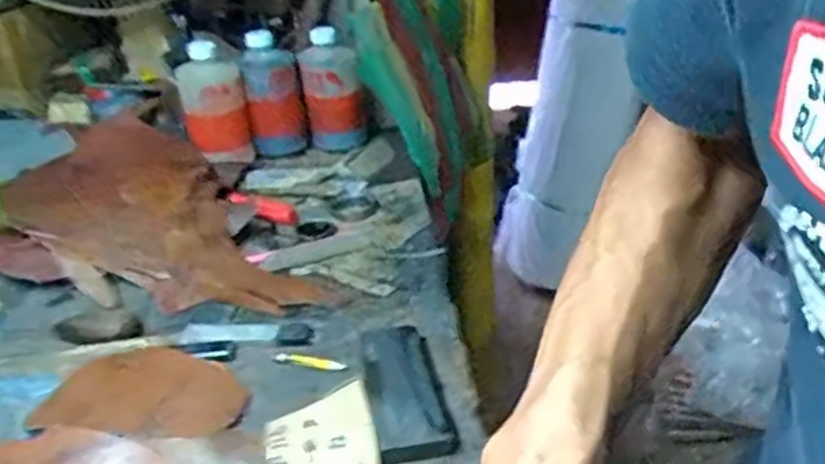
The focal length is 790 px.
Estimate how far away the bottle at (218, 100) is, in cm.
96.4
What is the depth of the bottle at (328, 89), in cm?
104.6
